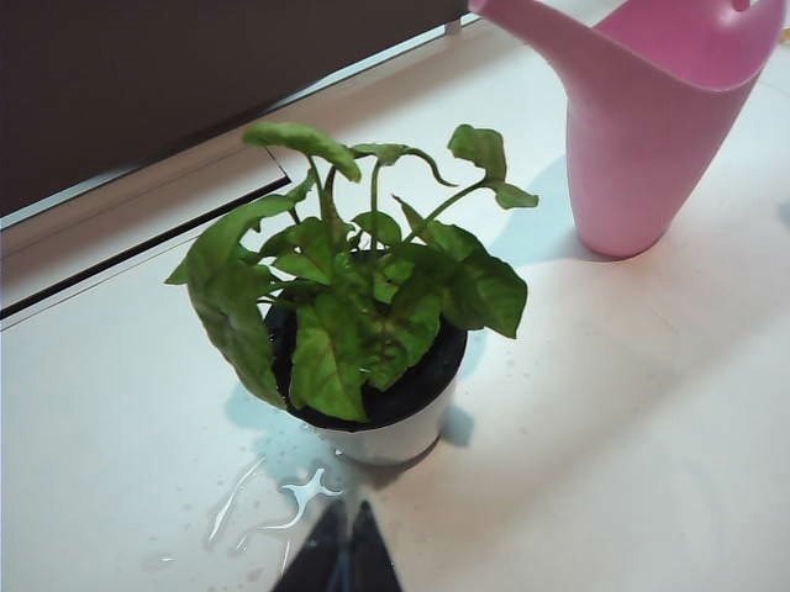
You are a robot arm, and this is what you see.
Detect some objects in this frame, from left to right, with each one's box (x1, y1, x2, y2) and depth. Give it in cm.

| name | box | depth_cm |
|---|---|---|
| green potted plant | [167, 122, 537, 464] | 26.3 |
| pink watering can | [469, 0, 785, 257] | 33.4 |

